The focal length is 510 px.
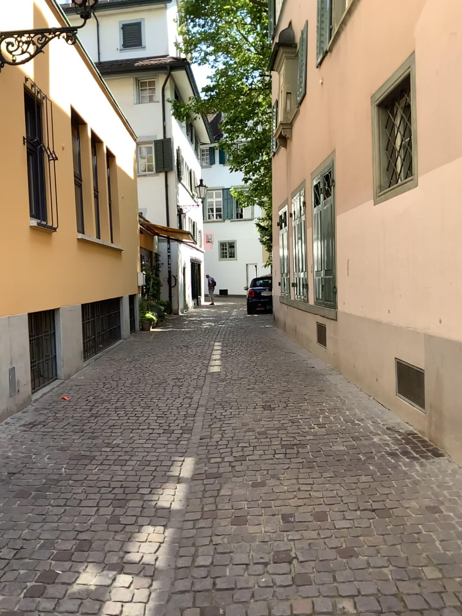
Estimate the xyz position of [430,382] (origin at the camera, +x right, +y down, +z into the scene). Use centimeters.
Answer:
(162, 62, 416)

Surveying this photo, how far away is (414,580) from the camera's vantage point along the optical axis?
93.3 inches

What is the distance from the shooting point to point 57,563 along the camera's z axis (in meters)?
2.64

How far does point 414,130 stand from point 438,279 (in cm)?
128

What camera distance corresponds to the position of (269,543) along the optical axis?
2752 mm

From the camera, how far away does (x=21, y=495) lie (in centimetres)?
340

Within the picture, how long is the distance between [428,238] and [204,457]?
2.51 metres

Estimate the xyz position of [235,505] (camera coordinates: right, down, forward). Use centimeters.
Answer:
(2, 126, 322)

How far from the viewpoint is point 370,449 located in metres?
4.02

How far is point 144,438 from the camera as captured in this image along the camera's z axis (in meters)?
4.55

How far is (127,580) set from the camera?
2.50 m

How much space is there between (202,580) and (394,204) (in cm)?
360

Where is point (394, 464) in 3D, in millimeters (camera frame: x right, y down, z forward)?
(1180, 1148, 3707)

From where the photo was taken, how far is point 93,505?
326cm

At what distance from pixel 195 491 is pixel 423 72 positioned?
3588 mm

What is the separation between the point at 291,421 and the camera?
4.89m

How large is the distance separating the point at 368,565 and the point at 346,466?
124 centimetres
